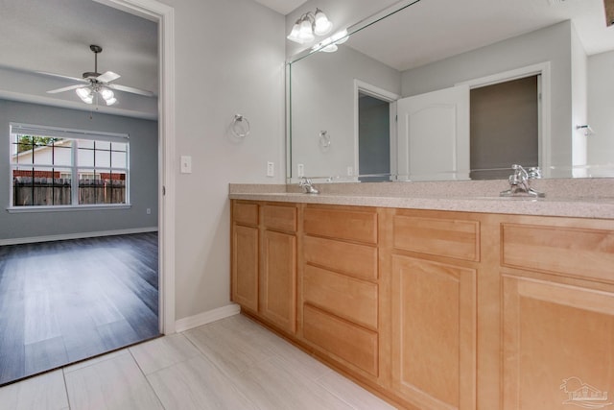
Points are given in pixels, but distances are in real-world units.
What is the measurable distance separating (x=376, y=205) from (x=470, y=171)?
62cm

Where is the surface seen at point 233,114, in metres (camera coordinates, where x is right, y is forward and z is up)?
(-0.55, 2.30, 0.68)

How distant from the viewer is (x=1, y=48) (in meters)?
3.73

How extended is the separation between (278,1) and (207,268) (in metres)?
2.13

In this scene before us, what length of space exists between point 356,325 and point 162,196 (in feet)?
4.72

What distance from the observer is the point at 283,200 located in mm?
1809

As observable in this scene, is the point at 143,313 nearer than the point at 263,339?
No

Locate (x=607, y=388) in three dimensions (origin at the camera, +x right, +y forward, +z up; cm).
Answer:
(78, 79, -47)

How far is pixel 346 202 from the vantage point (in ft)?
4.71

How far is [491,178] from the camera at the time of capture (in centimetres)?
149

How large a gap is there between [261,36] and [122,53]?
7.96 ft

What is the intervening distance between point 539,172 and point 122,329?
2568 mm

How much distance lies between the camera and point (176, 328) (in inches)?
80.0

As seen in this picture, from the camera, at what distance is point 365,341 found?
54.2 inches

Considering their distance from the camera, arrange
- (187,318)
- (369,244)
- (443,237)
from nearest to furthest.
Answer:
1. (443,237)
2. (369,244)
3. (187,318)

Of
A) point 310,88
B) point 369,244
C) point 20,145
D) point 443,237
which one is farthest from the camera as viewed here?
point 20,145

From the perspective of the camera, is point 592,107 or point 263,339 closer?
point 592,107

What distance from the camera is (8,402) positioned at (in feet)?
4.45

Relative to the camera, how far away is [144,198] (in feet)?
22.4

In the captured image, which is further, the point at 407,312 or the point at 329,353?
the point at 329,353

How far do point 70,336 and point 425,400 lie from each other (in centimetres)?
214

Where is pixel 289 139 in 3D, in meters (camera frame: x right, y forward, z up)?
(-0.15, 2.61, 0.56)

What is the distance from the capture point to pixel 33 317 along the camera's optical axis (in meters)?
2.28
